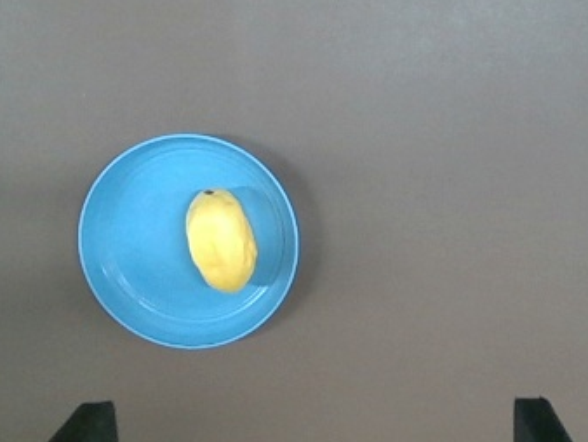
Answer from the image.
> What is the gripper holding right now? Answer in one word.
Nothing
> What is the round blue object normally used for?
It is a plate, normally used for serving or holding food.
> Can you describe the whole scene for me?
A round blue plate sits on a plain grey-brown surface, with a single yellow, oval item that looks like a fruit or potato resting on it. Two dark gripper fingertips show at the bottom edge of the photo. The rest of the surface is empty.
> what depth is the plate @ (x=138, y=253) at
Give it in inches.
Depth: 25.1 in.
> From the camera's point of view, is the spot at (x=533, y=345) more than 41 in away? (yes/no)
No
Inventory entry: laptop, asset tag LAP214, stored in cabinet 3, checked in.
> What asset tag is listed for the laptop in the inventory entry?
The laptop's asset tag is LAP214.
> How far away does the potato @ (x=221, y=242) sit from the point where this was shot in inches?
It's roughly 22.4 in from the lens.
